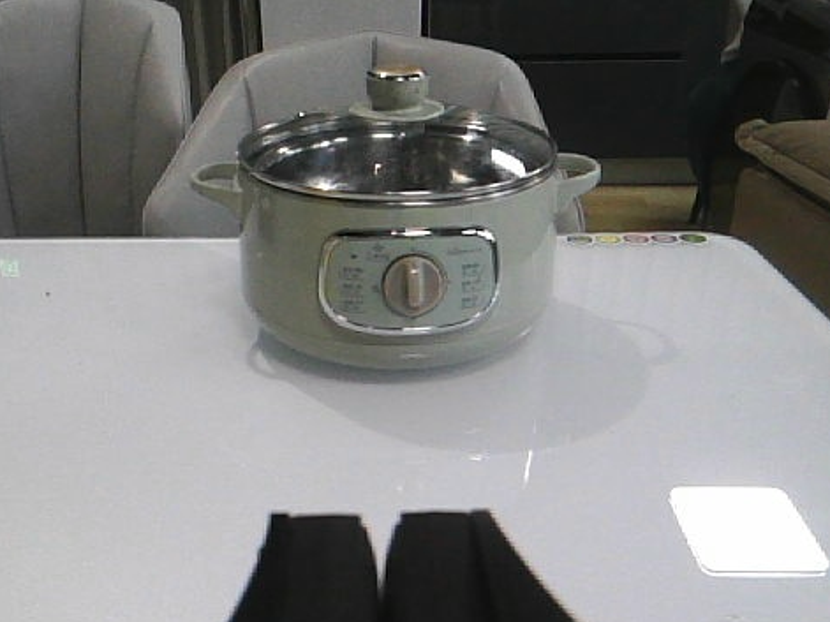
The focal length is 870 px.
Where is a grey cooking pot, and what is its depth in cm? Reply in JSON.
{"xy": [399, 214], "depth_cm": 55.5}
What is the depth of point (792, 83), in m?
1.912
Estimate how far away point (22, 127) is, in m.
1.474
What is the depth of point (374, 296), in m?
0.571
